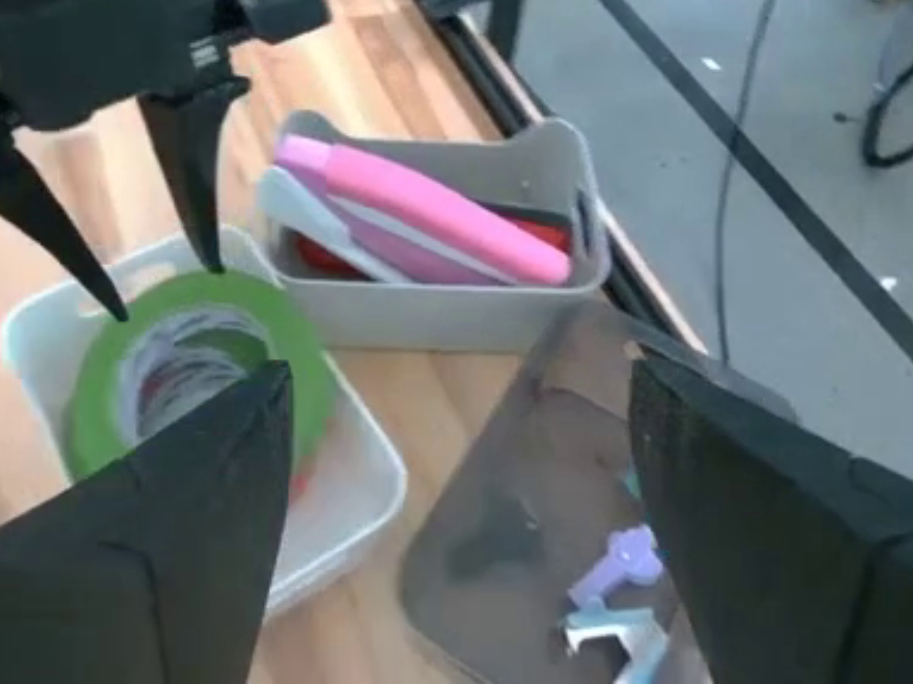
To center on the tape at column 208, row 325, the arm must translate left.
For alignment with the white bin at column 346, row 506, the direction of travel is left.
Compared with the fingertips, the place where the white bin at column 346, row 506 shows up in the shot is lower.
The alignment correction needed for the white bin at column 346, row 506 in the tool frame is 0.039 m to the left and 0.217 m down.
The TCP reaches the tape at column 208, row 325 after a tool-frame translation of 0.111 m to the left, 0.120 m down and 0.272 m forward.
